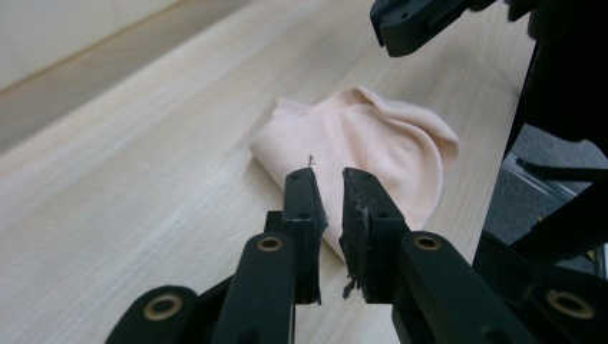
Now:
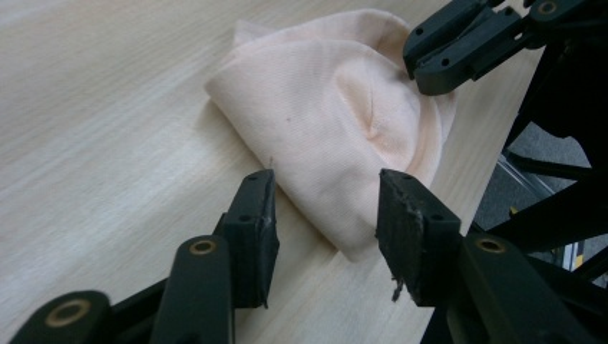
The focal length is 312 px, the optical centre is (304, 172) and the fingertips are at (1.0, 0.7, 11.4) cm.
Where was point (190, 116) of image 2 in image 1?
[239, 170]
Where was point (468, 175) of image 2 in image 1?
[474, 193]
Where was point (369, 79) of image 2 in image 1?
[368, 135]
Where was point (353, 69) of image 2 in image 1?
[356, 128]
